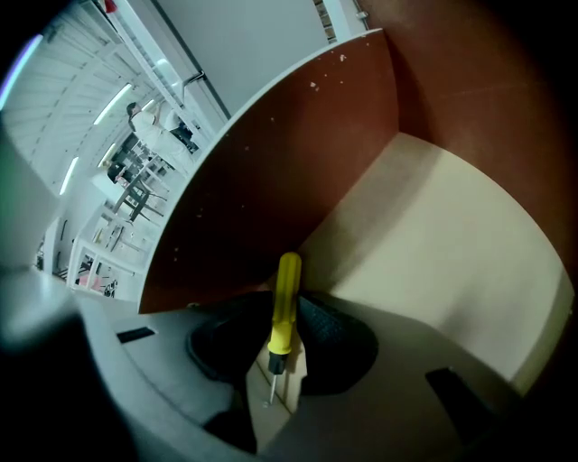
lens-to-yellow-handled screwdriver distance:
10.6 centimeters
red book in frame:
no
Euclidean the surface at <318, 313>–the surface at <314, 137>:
10.1 centimeters
